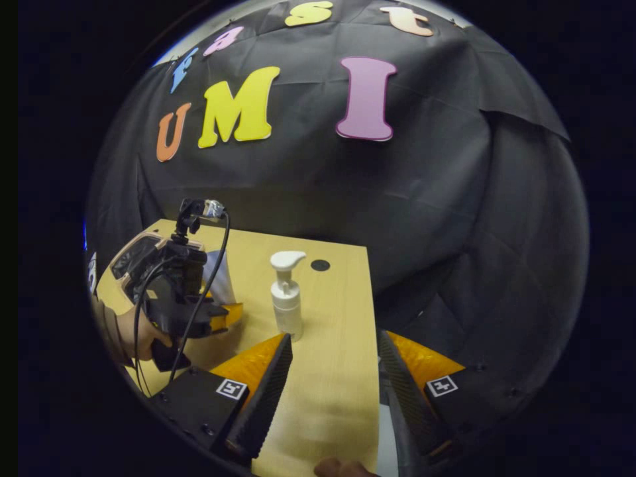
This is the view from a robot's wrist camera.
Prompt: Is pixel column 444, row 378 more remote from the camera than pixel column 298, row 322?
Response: No.

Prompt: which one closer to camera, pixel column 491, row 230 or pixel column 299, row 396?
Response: Pixel column 299, row 396.

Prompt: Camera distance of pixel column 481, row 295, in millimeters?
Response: 594 mm.

